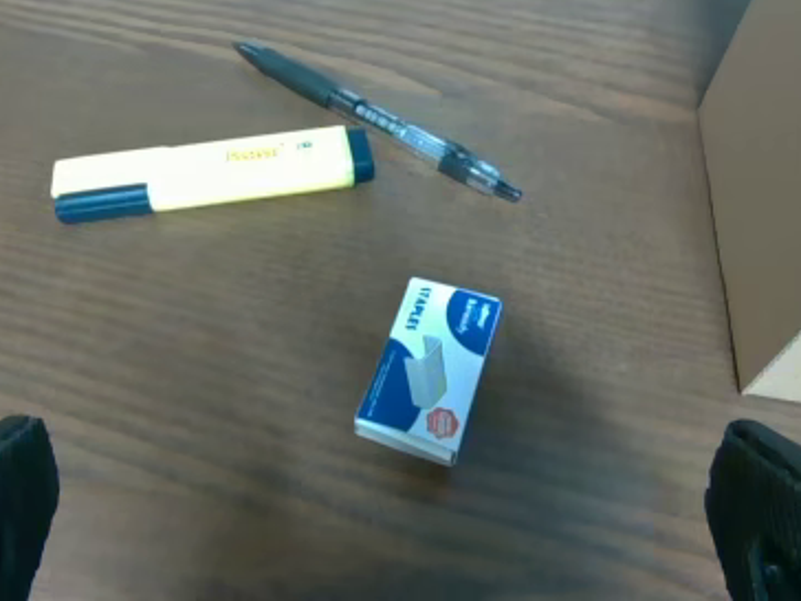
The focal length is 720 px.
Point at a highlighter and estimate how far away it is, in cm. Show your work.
Location: (148, 181)
Endpoints: (51, 193), (370, 153)
Apparent size = √((370 − 51)² + (193 − 153)²) = 321 px
Actual size ≈ 11.6 cm
Distance = focal length × actual size ÷ apparent size = 720 × 11.6 ÷ 321 = 26.0 cm
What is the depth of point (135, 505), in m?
0.20
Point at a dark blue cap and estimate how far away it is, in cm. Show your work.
Location: (111, 203)
Endpoints: (55, 211), (149, 198)
Apparent size = √((149 − 55)² + (211 − 198)²) = 95 px
Actual size ≈ 3.3 cm
Distance = focal length × actual size ÷ apparent size = 720 × 3.3 ÷ 95 = 25.0 cm
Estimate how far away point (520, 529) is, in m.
0.20
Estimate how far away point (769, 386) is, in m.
0.22
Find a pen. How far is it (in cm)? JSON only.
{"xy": [456, 161], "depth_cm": 27.9}
